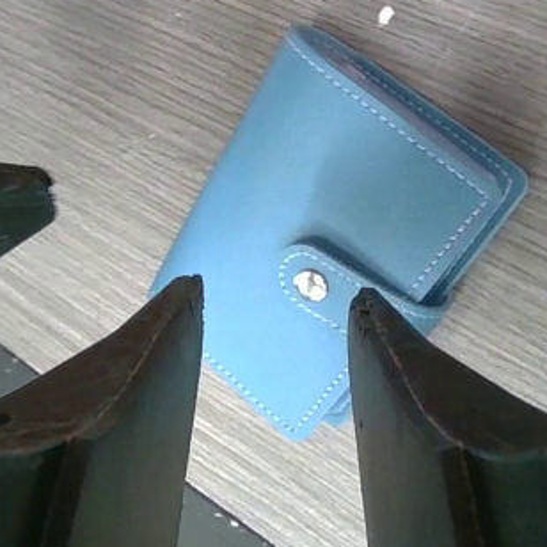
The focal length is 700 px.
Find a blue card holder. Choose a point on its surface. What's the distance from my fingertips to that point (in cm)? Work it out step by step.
Where the fingertips would meet: at (271, 300), depth ≈ 14.9 cm
Blue card holder: at (347, 185), depth ≈ 18.6 cm
Forward = object depth - fingertip depth = 18.6 - 14.9 = 3.7 cm
Right of the fingertips ≈ 1.9 cm
Down from the fingertips ≈ -2.6 cm
Total distance = sqrt(forward^2 + right^2 + down^2) = sqrt(3.7^2 + 1.9^2 + (-2.6)^2) = 4.9 cm
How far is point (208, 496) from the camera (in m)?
0.270
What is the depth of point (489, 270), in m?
0.194
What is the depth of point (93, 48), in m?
0.244
